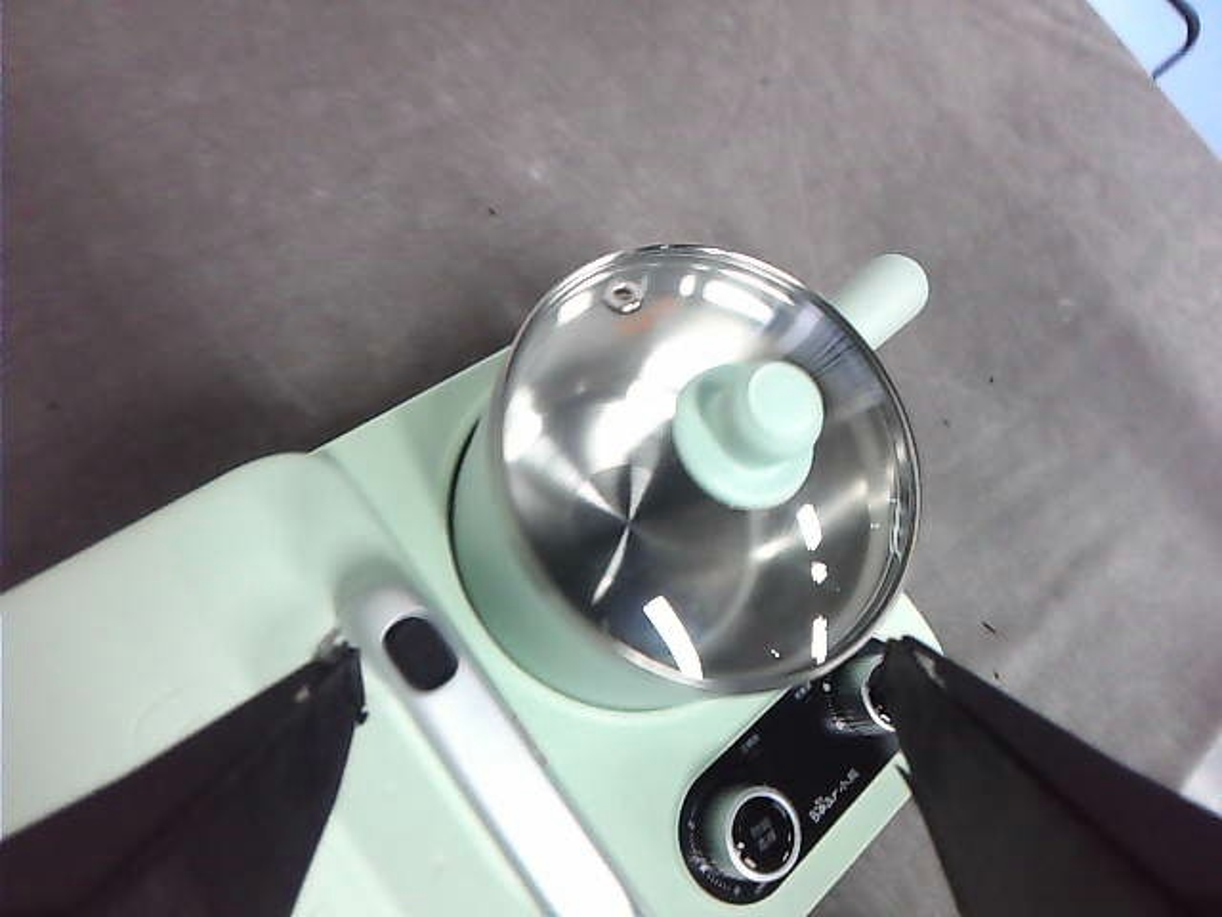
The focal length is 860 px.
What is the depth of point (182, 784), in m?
0.085
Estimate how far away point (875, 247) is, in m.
0.552
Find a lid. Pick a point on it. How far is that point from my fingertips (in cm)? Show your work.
Where the fingertips would meet: pixel (632, 667), depth ≈ 12.3 cm
Lid: pixel (701, 438), depth ≈ 26.9 cm
Forward = object depth − fingertip depth = 26.9 − 12.3 = 14.6 cm
Right of the fingertips ≈ 2.3 cm
Down from the fingertips ≈ -3.6 cm
Straight-line distance = √(forward² + right² + down²) = √(14.6² + 2.3² + (-3.6)²) = 15.2 cm
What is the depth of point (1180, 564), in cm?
55.1
